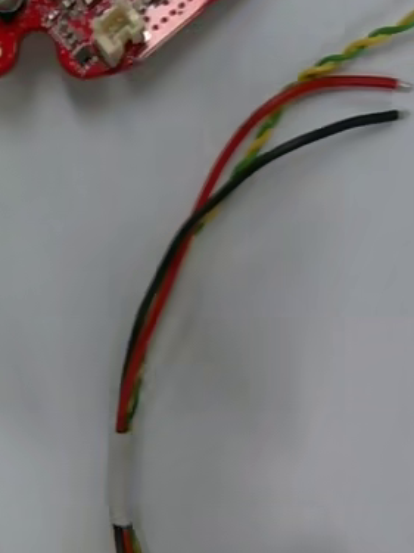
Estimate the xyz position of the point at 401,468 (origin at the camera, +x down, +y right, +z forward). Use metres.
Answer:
(0.043, 0.044, 0.128)

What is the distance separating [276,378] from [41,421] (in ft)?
0.176

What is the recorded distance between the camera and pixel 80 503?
5.28 inches

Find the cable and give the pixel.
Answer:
[168, 288]

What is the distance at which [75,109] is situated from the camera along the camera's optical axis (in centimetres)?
11.6

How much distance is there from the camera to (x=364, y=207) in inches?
4.59

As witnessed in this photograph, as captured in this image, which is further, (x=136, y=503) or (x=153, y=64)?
(x=136, y=503)

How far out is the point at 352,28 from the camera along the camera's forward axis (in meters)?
0.110

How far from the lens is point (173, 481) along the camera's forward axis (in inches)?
5.18

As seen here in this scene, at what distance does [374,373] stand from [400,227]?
0.031 meters

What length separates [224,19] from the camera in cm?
11.1

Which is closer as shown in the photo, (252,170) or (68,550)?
(252,170)

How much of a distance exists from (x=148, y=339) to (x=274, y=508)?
5.0cm

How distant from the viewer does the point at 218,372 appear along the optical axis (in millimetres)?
125

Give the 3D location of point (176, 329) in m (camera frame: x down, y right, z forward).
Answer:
(0.011, -0.007, 0.124)

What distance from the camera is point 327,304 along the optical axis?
121 mm

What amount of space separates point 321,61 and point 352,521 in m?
0.100
